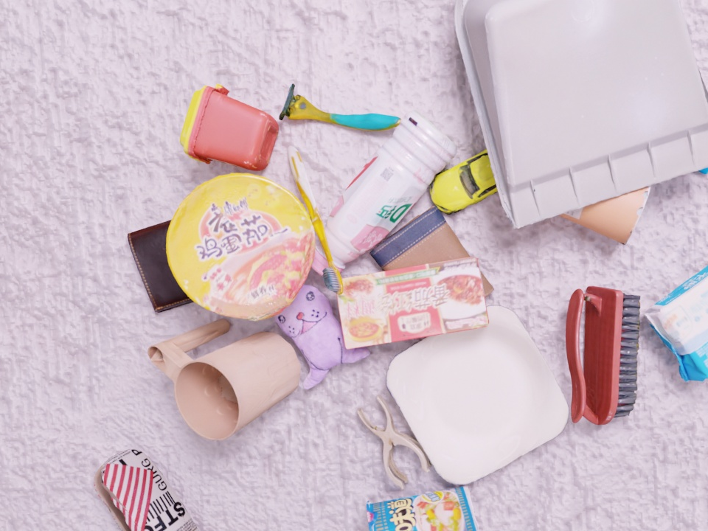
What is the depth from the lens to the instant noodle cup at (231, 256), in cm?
69.4
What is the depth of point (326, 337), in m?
0.721
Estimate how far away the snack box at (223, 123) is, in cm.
71.1
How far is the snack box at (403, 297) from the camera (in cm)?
70.8
